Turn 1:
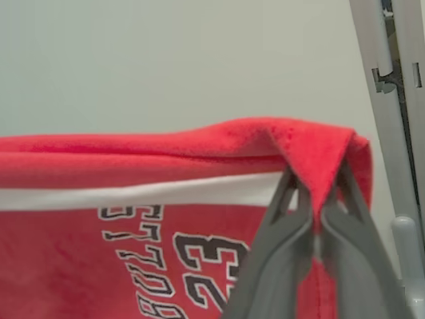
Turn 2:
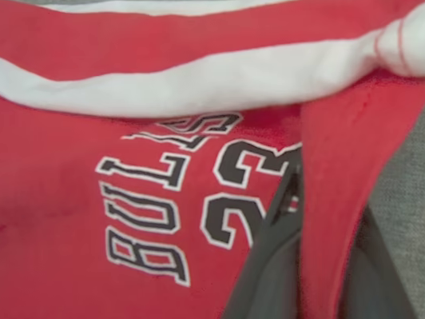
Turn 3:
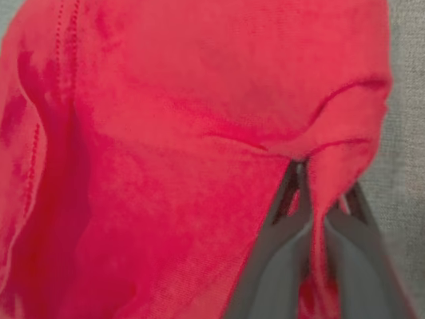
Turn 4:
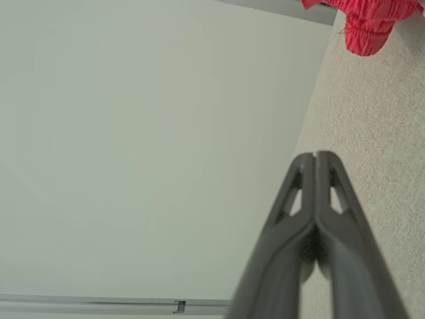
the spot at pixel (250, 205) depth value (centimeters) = 112
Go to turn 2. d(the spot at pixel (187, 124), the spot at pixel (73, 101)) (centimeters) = 5
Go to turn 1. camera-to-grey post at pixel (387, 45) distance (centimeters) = 46
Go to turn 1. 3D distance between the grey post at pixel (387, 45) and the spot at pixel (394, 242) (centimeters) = 34
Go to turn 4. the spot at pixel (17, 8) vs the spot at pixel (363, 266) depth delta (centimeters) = 75
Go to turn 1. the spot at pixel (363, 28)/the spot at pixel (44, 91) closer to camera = spot at pixel (363, 28)
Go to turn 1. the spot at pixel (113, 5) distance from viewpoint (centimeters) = 61
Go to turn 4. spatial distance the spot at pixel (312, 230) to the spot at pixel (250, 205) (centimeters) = 105
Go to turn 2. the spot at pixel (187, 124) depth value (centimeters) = 15
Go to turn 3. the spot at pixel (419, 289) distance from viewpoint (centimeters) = 16
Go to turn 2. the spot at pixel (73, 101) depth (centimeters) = 17
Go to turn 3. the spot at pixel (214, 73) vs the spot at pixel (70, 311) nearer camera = spot at pixel (214, 73)
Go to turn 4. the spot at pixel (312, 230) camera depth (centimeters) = 8
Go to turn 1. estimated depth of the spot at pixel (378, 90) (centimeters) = 50
